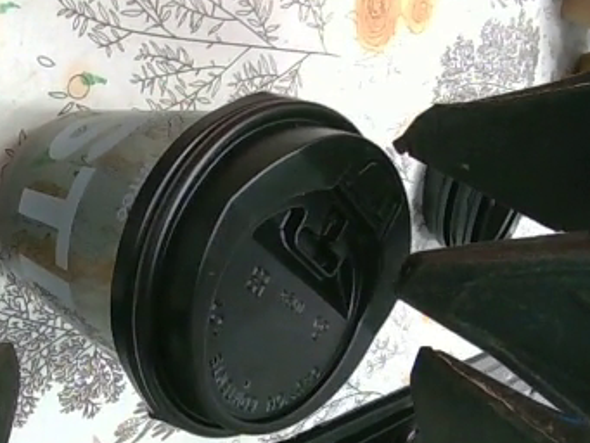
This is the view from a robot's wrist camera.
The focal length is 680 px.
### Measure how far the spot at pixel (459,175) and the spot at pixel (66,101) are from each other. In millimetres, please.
Roughly 128 millimetres

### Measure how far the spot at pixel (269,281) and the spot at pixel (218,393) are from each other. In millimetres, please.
Roughly 28 millimetres

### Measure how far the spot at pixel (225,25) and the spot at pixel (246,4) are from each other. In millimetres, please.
Roughly 14 millimetres

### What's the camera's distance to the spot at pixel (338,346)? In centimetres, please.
Roughly 18.3 centimetres

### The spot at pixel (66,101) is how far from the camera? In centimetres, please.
Roughly 22.0 centimetres

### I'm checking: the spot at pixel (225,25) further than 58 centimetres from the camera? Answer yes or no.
No

